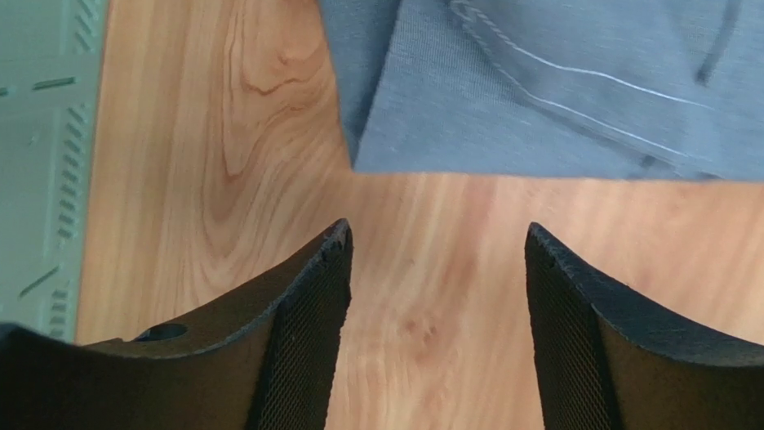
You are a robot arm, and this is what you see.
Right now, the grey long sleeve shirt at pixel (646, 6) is 123 mm from the gripper tips.
